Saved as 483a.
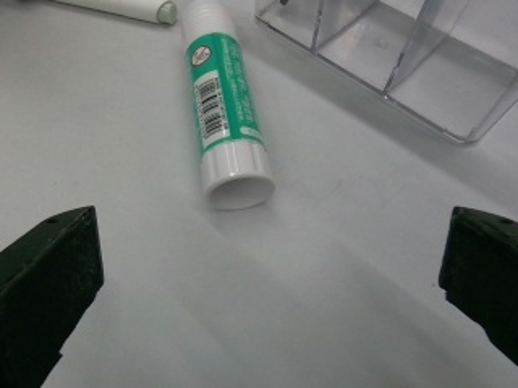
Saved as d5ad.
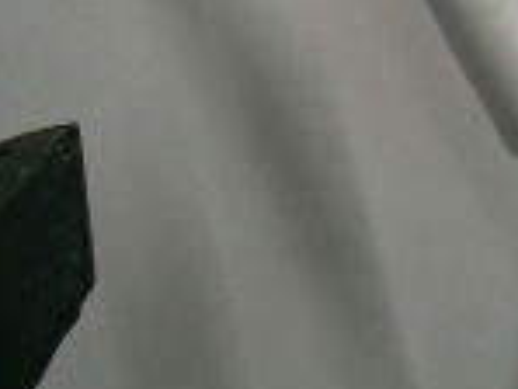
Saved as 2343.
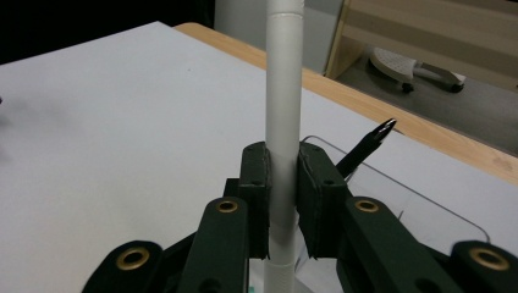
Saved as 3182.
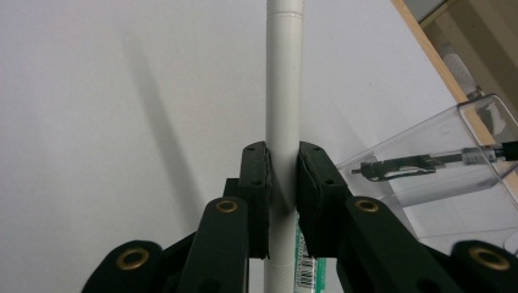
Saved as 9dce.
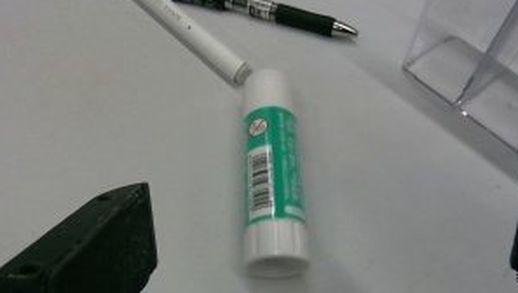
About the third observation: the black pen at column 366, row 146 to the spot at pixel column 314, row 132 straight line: 19.2 centimeters
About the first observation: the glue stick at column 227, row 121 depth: 12.5 centimeters
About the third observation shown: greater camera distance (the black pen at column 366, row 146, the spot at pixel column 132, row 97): The spot at pixel column 132, row 97
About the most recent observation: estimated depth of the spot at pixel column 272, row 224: 14.0 centimeters
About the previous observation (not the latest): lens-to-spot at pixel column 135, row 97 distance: 17.4 centimeters
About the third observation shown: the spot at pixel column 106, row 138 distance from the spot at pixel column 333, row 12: 132.8 centimeters
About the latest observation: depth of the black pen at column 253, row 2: 25.2 centimeters
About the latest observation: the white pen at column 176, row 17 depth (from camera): 23.9 centimeters
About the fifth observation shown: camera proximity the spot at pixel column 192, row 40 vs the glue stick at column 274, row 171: The glue stick at column 274, row 171
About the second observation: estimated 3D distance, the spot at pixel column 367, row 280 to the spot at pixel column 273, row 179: 2.7 centimeters
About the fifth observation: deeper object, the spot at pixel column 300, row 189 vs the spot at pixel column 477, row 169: The spot at pixel column 477, row 169
